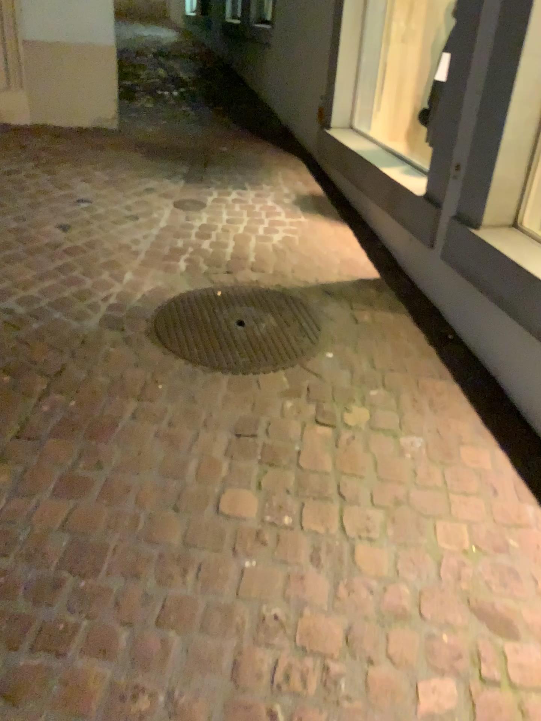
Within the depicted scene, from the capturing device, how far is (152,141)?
14.8 ft

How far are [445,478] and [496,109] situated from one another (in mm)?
1323

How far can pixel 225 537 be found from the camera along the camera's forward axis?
4.99ft

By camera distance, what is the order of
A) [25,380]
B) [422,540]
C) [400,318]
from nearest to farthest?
[422,540] → [25,380] → [400,318]

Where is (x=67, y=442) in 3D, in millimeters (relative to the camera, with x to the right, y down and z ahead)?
(-596, 265, 1787)

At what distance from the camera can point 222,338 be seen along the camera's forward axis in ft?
7.66

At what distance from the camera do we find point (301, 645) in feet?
4.24

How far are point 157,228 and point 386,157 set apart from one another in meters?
1.29

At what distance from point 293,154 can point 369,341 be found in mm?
2660

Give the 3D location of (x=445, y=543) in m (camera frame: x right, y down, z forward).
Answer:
(0.45, 0.49, 1.54)

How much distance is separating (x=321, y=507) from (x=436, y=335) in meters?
1.07

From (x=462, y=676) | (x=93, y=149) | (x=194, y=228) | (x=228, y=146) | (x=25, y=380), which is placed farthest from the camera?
(x=228, y=146)

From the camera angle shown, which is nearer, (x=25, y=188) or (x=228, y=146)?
(x=25, y=188)

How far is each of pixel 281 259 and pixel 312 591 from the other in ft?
6.09

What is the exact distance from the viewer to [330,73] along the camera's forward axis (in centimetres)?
390

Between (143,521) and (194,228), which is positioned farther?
(194,228)

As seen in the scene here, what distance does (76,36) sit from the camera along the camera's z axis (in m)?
4.22

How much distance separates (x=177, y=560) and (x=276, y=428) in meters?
0.57

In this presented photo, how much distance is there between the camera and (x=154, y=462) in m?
1.74

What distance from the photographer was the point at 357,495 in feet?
5.47

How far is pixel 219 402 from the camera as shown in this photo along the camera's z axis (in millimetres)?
1991

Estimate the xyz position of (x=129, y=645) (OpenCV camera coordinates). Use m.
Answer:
(-0.29, 0.61, 1.27)
